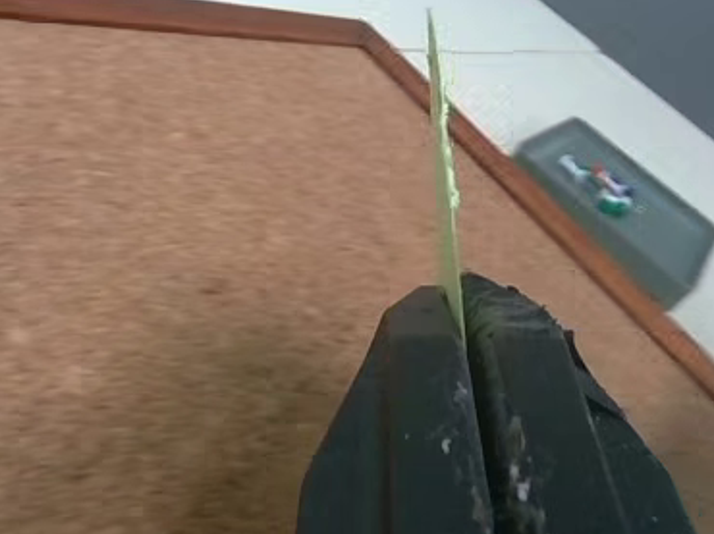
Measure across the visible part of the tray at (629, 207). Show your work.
Actual size: about 9.9 cm
Endpoints: (549, 127), (698, 276)
Apparent size = sqrt((698 - 549)^2 + (276 - 127)^2) = 211 px
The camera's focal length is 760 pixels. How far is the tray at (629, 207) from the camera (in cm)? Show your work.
Depth = focal length * actual size / apparent size = 760 * 9.9 / 211 = 35.7 cm
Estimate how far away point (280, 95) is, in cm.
24.8
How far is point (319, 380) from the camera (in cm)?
15.8
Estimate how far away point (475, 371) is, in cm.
7.4
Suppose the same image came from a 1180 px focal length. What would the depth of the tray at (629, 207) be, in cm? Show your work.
Depth = focal length * actual size / apparent size = 1180 * 9.9 / 211 = 55.4 cm
